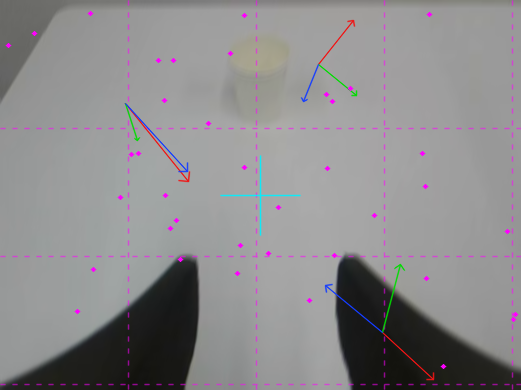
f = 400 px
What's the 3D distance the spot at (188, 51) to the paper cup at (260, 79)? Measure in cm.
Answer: They're about 20.4cm apart.
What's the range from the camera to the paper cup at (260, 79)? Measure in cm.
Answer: That's 42.8cm.
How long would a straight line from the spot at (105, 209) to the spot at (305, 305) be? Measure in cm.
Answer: Looks like 22.4cm.
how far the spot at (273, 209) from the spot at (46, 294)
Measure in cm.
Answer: Roughly 22.3cm.
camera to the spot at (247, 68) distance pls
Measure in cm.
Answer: Around 46.1cm.
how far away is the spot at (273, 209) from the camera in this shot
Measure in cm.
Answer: I'd estimate 41.4cm.
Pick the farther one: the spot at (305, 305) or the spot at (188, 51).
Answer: The spot at (188, 51) is the farther one.
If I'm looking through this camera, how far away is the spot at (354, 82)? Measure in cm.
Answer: I'd estimate 53.6cm.
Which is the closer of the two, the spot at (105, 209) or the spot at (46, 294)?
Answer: The spot at (46, 294) sits closer.
